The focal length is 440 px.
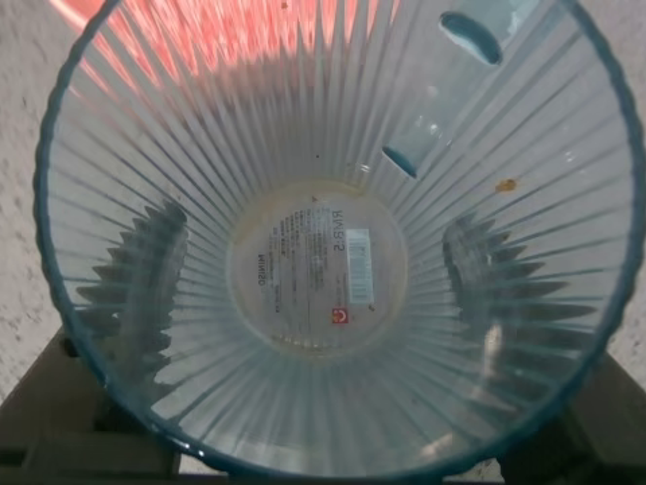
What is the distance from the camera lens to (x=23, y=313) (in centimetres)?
18.4

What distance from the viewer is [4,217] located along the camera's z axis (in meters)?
0.193

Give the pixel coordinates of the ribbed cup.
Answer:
(335, 160)

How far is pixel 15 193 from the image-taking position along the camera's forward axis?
19.7cm

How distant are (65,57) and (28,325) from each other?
0.143 metres

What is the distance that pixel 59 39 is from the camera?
0.224 meters

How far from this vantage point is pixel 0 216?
7.58 inches

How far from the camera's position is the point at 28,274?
0.188 meters

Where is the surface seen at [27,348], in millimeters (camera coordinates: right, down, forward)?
(-131, 47, 180)

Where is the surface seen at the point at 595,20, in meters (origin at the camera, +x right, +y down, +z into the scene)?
(0.184, -0.150, 0.316)

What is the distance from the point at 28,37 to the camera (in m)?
0.221

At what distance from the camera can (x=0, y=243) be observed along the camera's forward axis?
0.189m
